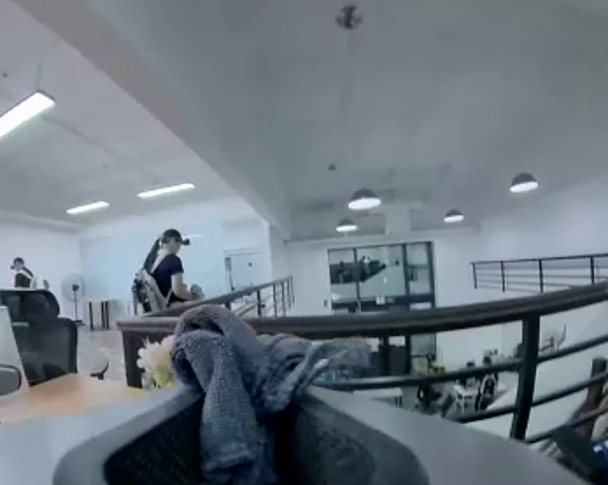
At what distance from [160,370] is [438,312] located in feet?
2.663

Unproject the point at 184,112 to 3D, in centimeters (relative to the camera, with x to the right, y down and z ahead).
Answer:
(-66.9, -77.3, 135.5)

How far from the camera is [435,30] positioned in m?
2.238

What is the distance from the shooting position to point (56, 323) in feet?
2.786

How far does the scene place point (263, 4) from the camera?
1.791 metres

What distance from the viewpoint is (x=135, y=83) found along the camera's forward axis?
1.003 meters

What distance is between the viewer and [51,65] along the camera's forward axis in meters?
1.615

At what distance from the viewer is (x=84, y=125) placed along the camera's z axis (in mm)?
2653

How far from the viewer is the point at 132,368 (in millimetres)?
846

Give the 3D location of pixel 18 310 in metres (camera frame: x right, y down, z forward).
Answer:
(-1.220, 0.299, 0.717)

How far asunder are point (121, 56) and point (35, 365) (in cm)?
147.3

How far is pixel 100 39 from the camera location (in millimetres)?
697

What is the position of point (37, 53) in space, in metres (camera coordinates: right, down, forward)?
(-2.399, -1.885, 1.403)

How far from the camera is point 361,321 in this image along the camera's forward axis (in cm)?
82.2

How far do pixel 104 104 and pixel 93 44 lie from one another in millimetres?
2539
